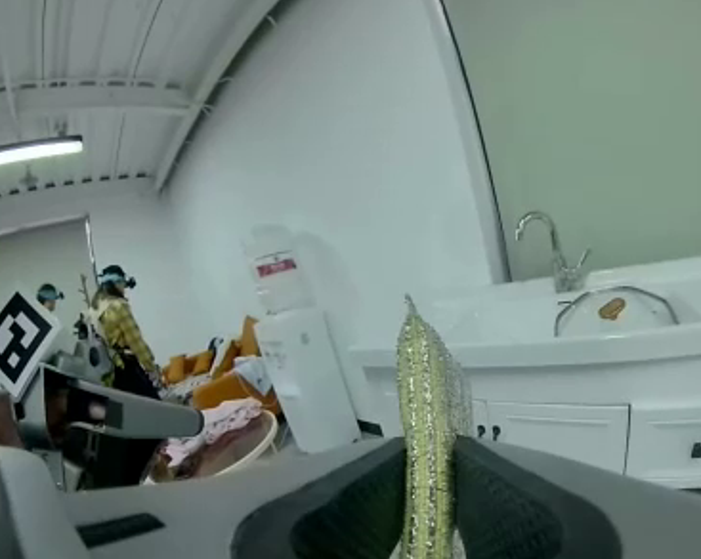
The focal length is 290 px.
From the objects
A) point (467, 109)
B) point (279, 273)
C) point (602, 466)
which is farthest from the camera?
point (279, 273)

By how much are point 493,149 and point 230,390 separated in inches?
80.39

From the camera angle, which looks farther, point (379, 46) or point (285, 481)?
point (379, 46)

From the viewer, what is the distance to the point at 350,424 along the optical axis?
1.664 meters

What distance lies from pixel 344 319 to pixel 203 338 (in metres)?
2.841

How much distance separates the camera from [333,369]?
163.9 centimetres

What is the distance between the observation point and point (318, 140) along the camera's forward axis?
4.880ft

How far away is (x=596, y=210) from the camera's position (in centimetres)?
76.2

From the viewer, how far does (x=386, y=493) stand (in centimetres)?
8.1

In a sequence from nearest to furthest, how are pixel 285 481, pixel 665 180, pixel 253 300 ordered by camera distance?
pixel 285 481 → pixel 665 180 → pixel 253 300

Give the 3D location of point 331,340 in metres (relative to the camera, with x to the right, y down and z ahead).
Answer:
(-0.116, 0.349, 1.673)

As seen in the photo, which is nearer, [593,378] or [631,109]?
[593,378]

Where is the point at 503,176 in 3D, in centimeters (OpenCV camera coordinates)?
(57.9, -42.1, 99.4)

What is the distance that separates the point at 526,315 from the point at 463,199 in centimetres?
48.0

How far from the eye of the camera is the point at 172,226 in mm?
3870

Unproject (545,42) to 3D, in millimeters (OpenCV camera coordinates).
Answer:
(675, -950, 773)

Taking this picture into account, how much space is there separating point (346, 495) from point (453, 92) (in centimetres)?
124.6

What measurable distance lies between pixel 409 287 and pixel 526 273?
1.609 feet

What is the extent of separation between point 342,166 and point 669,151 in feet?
4.456

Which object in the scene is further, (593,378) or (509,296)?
(509,296)

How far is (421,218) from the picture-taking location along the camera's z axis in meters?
1.119

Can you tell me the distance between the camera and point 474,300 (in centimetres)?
95.9

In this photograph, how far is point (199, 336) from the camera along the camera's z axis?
3776 millimetres
